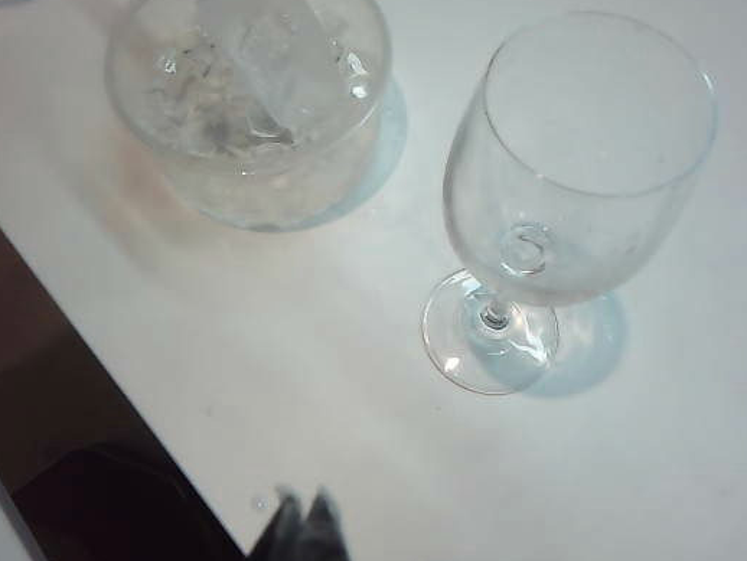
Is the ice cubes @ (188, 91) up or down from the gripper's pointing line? down
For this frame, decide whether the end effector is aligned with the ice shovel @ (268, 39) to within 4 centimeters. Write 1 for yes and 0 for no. 0
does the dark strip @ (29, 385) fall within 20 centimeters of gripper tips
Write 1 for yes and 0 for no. 0
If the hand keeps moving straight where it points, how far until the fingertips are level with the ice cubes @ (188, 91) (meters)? 0.337 meters
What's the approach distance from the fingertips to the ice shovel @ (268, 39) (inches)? 13.2 inches
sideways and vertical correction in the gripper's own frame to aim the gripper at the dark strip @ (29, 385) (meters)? left by 0.202 meters; down by 0.196 meters
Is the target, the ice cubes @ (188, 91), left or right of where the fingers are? left
